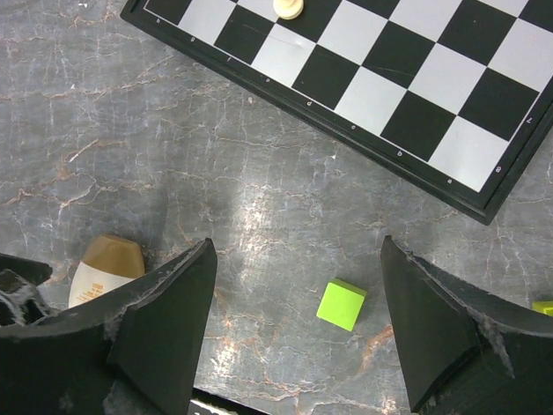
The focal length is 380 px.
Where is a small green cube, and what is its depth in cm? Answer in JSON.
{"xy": [342, 304], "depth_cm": 24.5}
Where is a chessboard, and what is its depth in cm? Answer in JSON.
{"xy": [388, 71], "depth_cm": 25.1}
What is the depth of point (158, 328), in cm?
8.9
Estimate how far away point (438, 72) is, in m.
0.244
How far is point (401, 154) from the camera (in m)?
0.247
